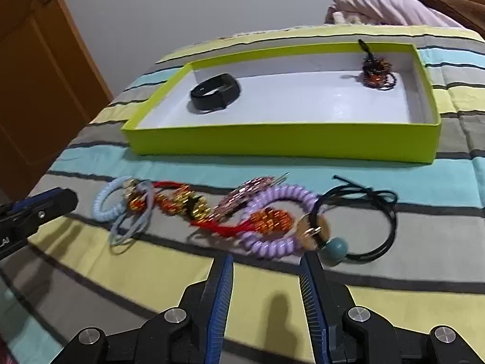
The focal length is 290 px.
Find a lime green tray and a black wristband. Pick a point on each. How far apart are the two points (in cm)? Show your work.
Lime green tray: pixel (303, 102), depth ~ 27.0 cm
Black wristband: pixel (219, 91), depth ~ 28.6 cm
Difference across the image ~ 8.5 cm
Depth difference = 28.6 - 27.0 = 1.6 cm
Total distance = sqrt(difference across the image**2 + depth difference**2) = sqrt(8.5**2 + 1.6**2) = 8.6 cm
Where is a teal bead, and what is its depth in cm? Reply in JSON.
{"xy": [337, 248], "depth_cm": 15.3}
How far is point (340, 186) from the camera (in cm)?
18.8
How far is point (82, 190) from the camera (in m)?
0.273
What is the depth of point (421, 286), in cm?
13.0
